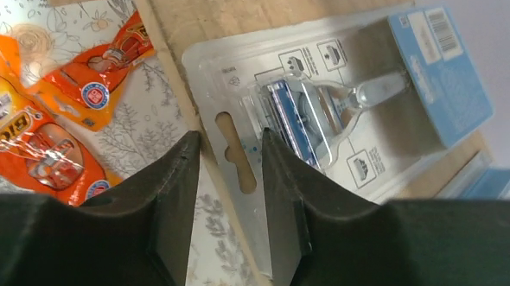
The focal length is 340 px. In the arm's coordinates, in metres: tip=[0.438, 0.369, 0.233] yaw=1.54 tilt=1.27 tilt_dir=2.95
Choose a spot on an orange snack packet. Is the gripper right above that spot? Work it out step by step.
Orange snack packet: pixel (82, 91)
Going straight down, the gripper lands at: (230, 138)
Offset right in the picture ≈ -0.056 m
Offset up in the picture ≈ 0.075 m
Picture right, in the arm's axes = (cos(yaw), sin(yaw)) = (cos(1.54), sin(1.54)) = (0.031, 1.000)
Picture up, in the arm's axes = (-sin(yaw), cos(yaw)) = (-1.000, 0.031)
Move = offset right × picture right + offset up × picture up = -0.056 × (0.031, 1.000) + 0.075 × (-1.000, 0.031) = (-0.077, -0.054) m
Goal = tip + move = (0.438, 0.369) + (-0.077, -0.054) = (0.361, 0.315) m
Distance to move = √((-0.077)² + (-0.054)²) = 0.094 m
Lined up (within 0.02 m)? 0.094 ≥ 0.02, so no
